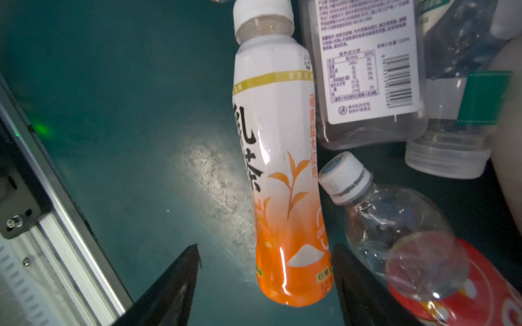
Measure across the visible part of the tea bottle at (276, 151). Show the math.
True size ≈ 4.5 cm
Edge pixels: (243, 155), (316, 148)
Apparent size = sqrt((316 - 243)^2 + (155 - 148)^2) = 73 px
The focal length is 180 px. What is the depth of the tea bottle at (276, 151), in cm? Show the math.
Depth = focal length * true size / apparent size = 180 * 4.5 / 73 = 11.1 cm
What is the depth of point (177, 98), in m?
0.174
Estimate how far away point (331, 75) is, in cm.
11.4
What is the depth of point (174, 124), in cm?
17.7
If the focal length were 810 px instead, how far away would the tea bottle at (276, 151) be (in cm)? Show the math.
Depth = focal length * true size / apparent size = 810 * 4.5 / 73 = 49.9 cm
